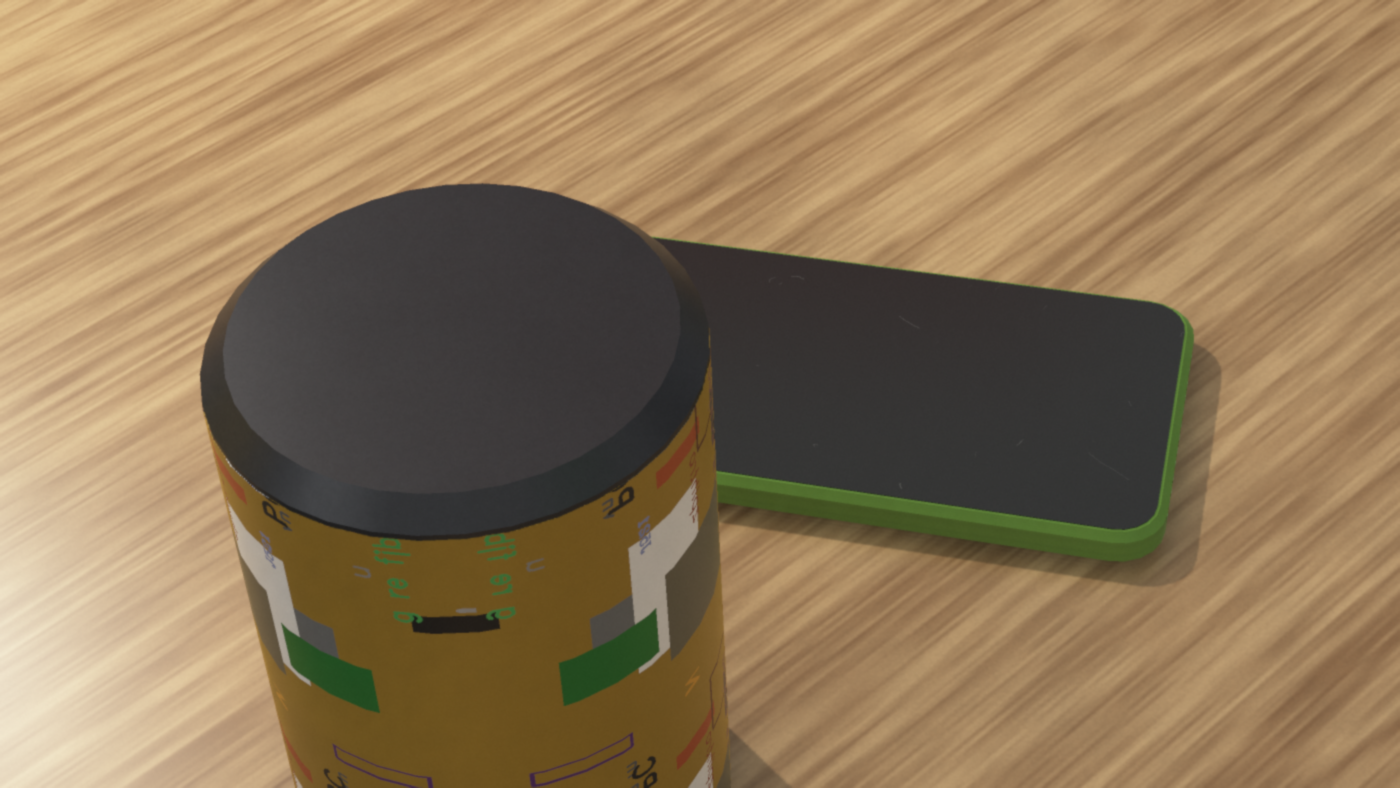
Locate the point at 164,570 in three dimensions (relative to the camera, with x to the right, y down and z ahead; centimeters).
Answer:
(-10.2, 3.4, 48.1)

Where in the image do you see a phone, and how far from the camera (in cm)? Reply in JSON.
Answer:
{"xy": [942, 401], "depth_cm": 49.4}

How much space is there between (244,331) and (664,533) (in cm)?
6.7

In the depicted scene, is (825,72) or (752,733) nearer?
(752,733)

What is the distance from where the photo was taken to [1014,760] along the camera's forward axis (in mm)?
440

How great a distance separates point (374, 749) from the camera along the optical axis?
1.234 ft

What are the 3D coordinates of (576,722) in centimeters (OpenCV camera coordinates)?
(-1.8, 4.9, 37.2)

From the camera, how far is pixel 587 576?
35.3 centimetres

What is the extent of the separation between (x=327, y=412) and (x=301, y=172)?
8.84 inches

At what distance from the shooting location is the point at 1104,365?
49.9 cm

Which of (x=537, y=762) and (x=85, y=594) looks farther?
(x=85, y=594)

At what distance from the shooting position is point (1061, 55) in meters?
0.587

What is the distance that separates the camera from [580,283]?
0.369 metres

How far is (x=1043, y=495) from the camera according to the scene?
475 millimetres

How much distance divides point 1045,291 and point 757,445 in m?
0.073

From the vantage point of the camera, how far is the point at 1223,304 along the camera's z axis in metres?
0.523

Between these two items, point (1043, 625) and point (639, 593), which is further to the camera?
point (1043, 625)

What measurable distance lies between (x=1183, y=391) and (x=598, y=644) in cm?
17.5
